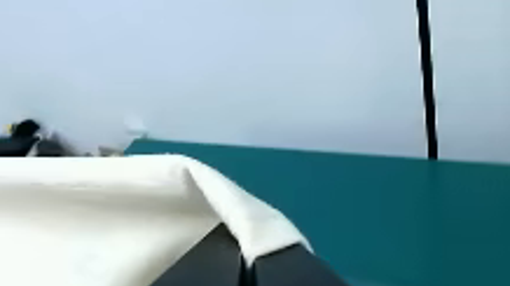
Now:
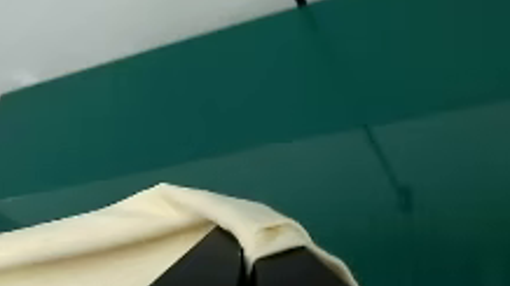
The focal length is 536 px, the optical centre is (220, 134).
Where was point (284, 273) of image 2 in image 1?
on the gripper
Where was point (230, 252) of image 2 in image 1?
on the gripper
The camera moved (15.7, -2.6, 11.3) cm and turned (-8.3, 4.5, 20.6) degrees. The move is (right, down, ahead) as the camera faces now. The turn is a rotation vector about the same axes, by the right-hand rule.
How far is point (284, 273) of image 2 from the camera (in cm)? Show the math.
Match in image 1: it moves with the camera, so can't triangulate
Estimated depth ~ 11.8 cm
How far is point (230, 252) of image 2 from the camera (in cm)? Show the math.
Match in image 1: it moves with the camera, so can't triangulate
Estimated depth ~ 13.1 cm
